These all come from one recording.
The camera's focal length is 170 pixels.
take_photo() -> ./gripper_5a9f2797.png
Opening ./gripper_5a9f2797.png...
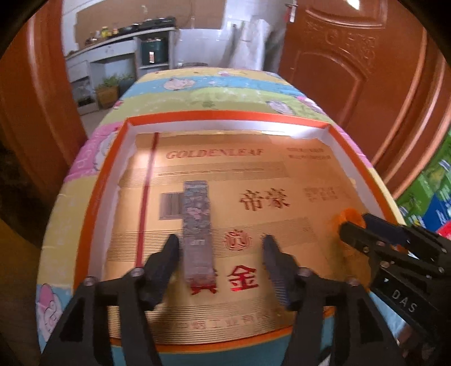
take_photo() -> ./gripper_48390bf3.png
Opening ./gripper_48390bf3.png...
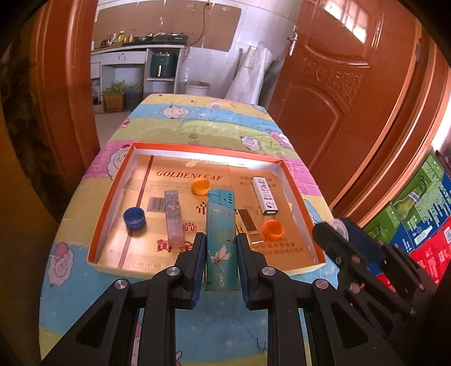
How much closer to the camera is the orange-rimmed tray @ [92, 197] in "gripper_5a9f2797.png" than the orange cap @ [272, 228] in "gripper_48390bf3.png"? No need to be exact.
5 in.

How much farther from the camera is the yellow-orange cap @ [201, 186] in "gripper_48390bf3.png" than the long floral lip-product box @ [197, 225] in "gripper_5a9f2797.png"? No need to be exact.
6 in.

